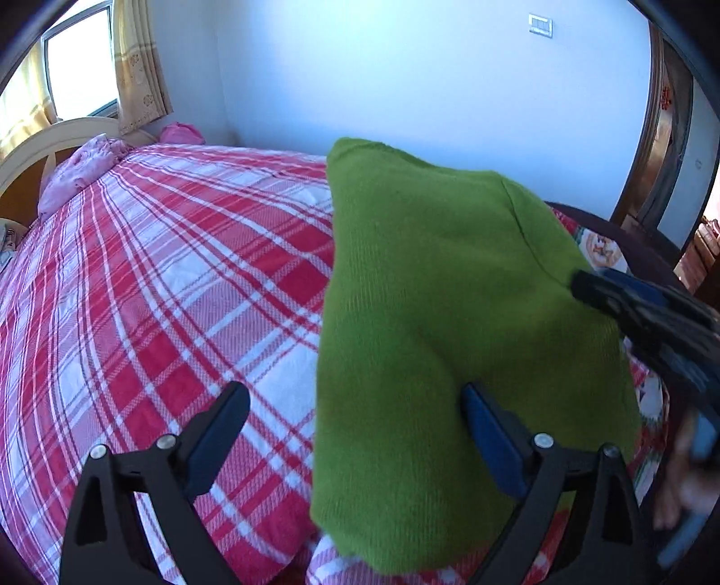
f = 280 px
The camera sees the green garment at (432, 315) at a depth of 0.113 m.
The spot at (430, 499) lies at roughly 0.075 m from the camera.
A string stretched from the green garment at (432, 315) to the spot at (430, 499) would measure 0.074 m.
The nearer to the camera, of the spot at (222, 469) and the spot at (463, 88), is the spot at (222, 469).
